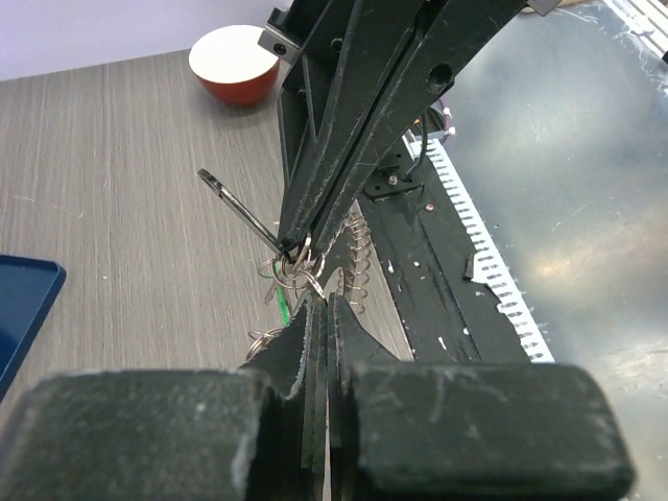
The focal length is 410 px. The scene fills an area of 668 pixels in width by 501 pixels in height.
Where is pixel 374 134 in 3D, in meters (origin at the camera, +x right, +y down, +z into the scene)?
(0.014, -0.041, 0.143)

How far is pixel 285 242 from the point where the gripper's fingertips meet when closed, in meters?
0.03

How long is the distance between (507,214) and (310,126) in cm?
37.3

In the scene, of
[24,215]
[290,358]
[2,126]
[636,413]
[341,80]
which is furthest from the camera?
[2,126]

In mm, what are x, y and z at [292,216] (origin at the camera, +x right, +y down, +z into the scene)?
(-15, -13, 150)

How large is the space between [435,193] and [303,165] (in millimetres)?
349

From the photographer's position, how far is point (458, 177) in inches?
19.48

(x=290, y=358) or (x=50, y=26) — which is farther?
(x=50, y=26)

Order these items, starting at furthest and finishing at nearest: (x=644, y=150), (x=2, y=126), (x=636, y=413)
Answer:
(x=2, y=126), (x=644, y=150), (x=636, y=413)

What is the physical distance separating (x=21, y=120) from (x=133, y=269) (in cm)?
31.3

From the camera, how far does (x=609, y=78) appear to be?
578 mm

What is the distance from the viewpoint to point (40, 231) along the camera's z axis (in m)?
0.47

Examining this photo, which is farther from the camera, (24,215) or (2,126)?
(2,126)

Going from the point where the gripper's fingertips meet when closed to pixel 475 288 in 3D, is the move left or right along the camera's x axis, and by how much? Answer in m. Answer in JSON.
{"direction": "right", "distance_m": 0.149}

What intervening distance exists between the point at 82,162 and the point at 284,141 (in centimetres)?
46.2

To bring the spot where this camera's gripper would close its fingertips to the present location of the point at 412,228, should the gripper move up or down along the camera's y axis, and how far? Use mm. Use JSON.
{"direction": "up", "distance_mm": 46}

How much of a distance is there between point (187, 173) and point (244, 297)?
0.19m

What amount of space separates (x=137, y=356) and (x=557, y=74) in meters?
0.65

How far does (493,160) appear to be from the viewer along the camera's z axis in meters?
0.51

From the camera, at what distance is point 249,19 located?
66.1cm

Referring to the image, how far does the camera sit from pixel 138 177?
50.4 centimetres

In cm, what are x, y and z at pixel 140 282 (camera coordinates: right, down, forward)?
(-20.7, 3.2, 43.4)

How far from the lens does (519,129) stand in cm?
53.2

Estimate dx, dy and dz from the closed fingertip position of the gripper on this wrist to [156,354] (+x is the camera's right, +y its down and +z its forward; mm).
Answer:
(-171, 81, 247)

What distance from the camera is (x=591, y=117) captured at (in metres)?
0.54

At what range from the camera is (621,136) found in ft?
1.72

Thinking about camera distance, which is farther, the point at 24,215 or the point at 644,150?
the point at 644,150
